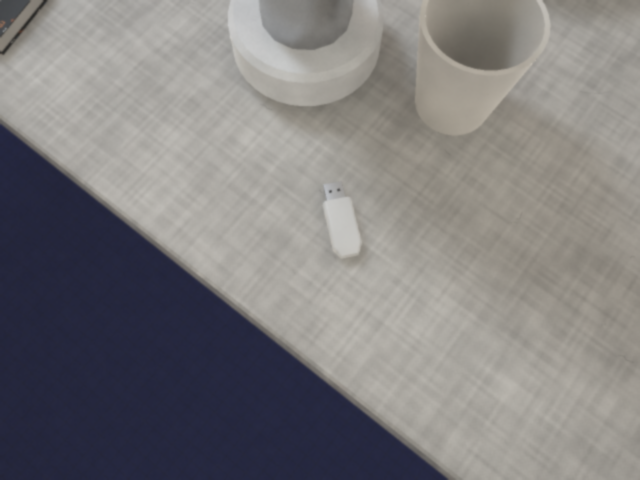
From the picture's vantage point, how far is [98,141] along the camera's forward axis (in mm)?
397

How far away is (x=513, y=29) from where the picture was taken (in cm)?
36.1

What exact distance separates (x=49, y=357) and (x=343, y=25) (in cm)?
108.9

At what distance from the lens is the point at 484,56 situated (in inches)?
15.42

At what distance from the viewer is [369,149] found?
15.64 inches

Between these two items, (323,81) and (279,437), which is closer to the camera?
(323,81)

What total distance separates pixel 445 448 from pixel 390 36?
0.900 ft

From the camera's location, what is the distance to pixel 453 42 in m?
0.39

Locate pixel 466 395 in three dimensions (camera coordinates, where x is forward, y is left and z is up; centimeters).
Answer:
(34.6, -8.3, -8.9)

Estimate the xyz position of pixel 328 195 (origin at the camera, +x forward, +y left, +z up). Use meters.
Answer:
(0.379, -0.005, 0.028)

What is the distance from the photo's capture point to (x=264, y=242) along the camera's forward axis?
0.38 meters

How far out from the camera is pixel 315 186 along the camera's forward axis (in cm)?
38.8

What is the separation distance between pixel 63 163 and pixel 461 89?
0.827 feet

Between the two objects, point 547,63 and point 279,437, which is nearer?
point 547,63

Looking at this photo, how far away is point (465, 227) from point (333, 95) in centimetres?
12.1

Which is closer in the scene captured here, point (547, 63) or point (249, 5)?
point (249, 5)

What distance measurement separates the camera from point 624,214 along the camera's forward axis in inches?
15.13
